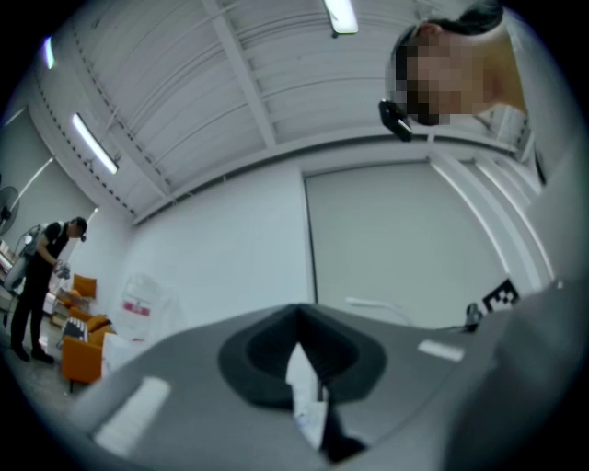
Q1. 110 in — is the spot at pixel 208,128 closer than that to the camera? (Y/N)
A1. Y

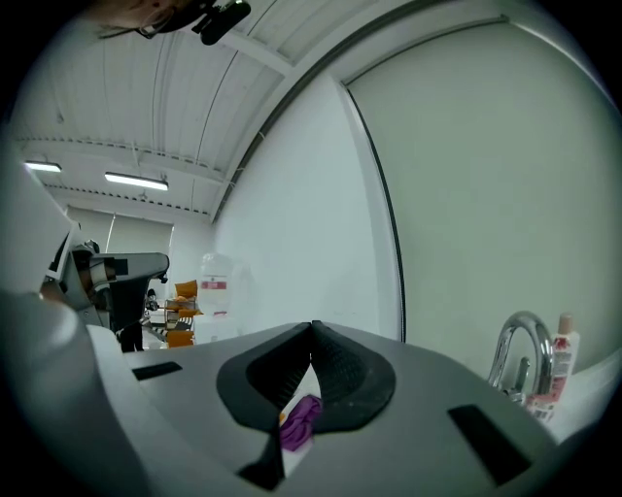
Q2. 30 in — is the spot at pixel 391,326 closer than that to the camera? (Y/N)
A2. Y

